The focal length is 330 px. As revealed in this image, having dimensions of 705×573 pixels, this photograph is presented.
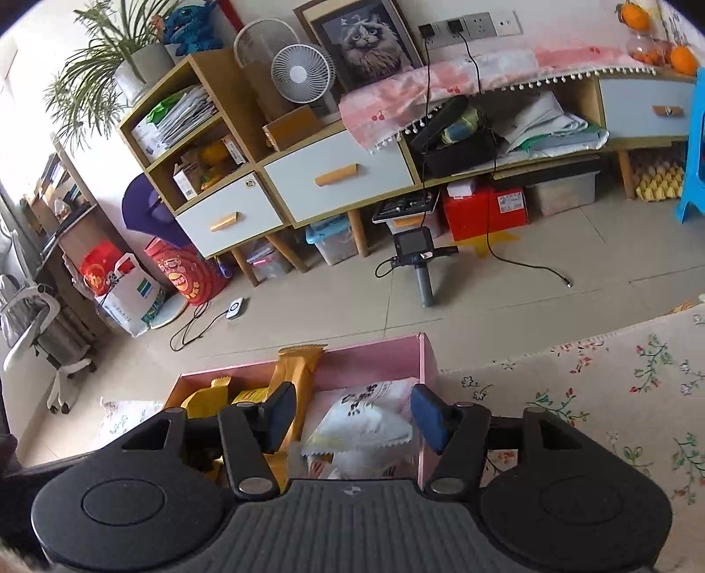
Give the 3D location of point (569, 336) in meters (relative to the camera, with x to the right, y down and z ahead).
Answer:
(0.418, 0.049, 0.537)

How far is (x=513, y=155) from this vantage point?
0.666 m

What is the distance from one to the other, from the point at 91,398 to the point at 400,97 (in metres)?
1.896

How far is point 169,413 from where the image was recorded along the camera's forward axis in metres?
0.081

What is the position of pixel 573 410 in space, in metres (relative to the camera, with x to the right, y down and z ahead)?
(0.137, 0.062, 0.165)

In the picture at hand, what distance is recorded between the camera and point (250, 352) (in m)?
0.929

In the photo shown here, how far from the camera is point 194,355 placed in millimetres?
1060

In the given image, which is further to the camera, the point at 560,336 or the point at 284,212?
the point at 284,212

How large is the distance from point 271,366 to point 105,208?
5.771ft

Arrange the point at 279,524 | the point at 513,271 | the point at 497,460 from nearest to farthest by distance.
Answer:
1. the point at 279,524
2. the point at 497,460
3. the point at 513,271

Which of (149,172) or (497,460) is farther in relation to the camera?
(149,172)

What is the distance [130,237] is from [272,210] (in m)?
1.096

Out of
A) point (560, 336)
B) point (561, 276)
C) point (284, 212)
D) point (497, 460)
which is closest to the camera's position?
point (497, 460)

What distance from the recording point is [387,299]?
0.835 m

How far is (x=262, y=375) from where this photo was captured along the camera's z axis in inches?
10.31

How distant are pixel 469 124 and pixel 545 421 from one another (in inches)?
29.05

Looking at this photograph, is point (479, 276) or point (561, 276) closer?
point (561, 276)

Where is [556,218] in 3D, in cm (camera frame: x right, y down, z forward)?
(56.5, -25.9, 76.3)

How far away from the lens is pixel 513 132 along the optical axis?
655mm

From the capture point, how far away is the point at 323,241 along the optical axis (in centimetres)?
100.9

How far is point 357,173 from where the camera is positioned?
789 millimetres

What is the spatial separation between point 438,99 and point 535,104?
10.45 inches

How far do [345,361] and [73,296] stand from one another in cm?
232.2
